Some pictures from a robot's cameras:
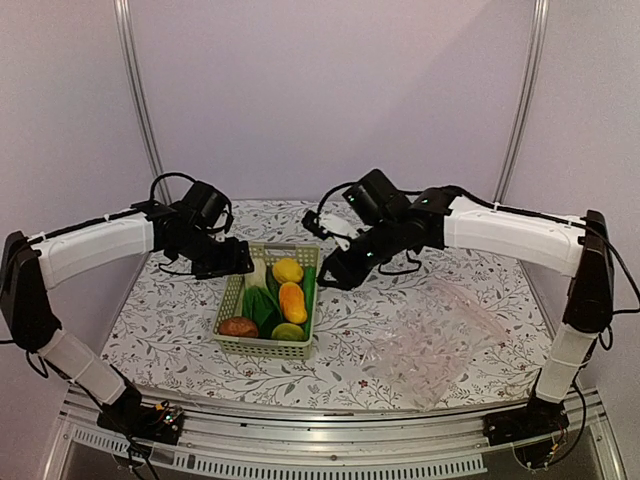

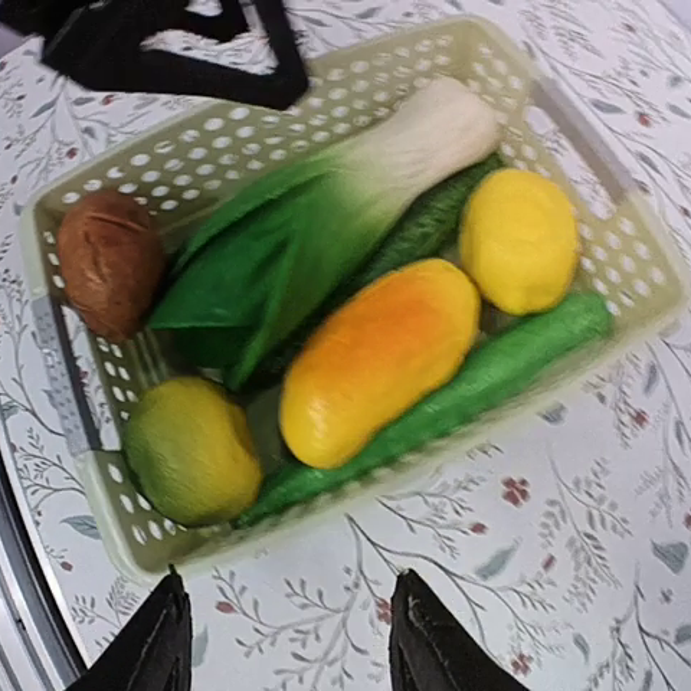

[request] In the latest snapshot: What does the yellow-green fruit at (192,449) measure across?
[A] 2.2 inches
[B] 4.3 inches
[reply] [A] 2.2 inches
